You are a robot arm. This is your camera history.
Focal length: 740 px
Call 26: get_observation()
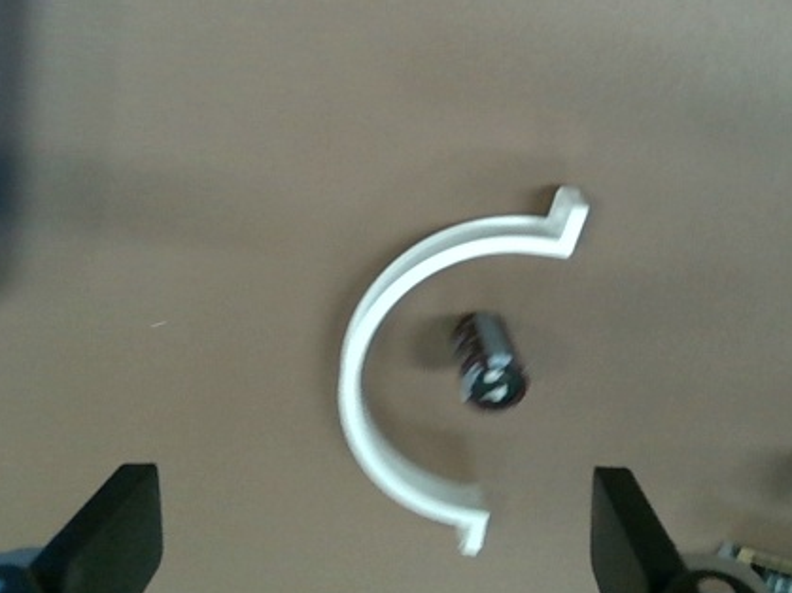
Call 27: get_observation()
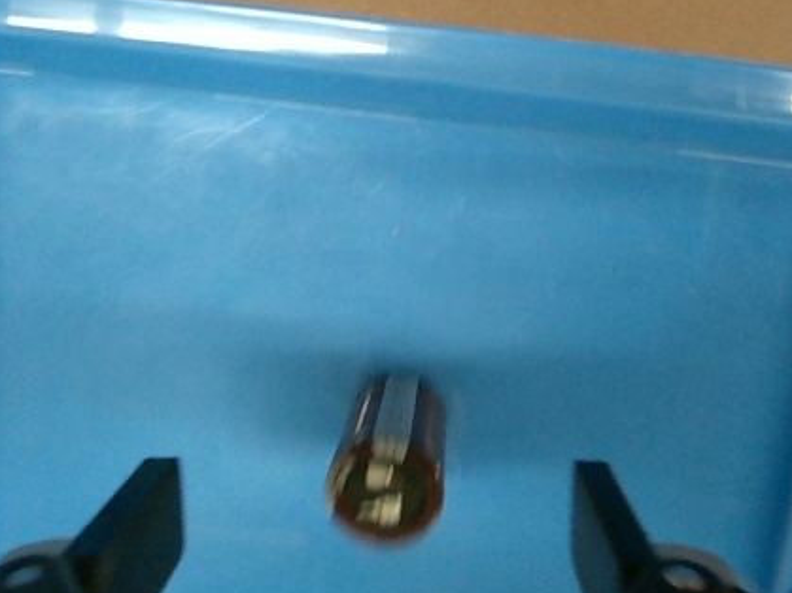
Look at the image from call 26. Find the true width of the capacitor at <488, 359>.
2.5 centimetres or so.
